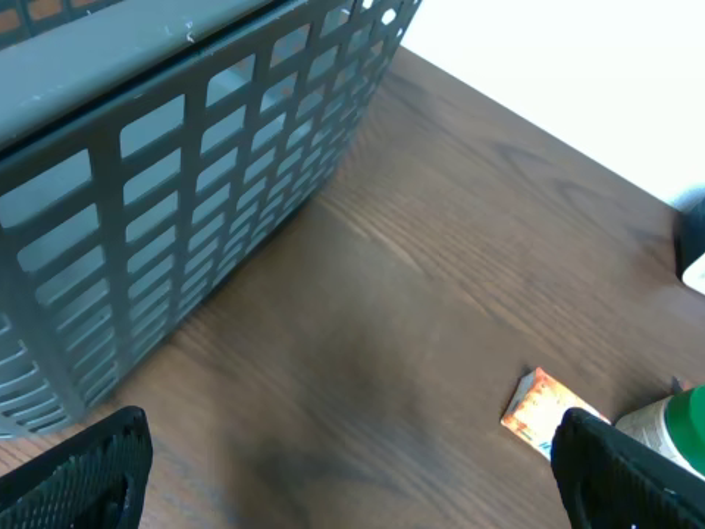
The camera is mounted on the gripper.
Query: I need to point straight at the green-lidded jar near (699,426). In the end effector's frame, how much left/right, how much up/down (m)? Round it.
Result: Go 0.24 m to the right and 0.17 m down.
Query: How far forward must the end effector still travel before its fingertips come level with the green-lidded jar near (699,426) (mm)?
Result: About 175 mm along the axis.
